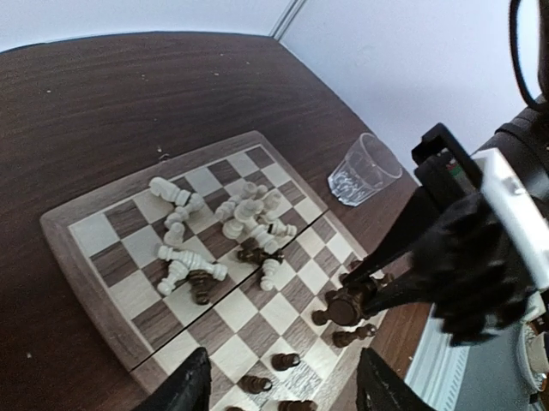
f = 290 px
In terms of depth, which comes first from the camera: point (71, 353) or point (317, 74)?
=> point (71, 353)
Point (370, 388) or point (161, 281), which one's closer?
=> point (370, 388)
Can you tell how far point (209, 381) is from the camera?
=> approx. 3.6 in
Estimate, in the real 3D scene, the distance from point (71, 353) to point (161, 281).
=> approx. 3.8 in
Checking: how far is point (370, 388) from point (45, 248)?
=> approx. 10.1 in
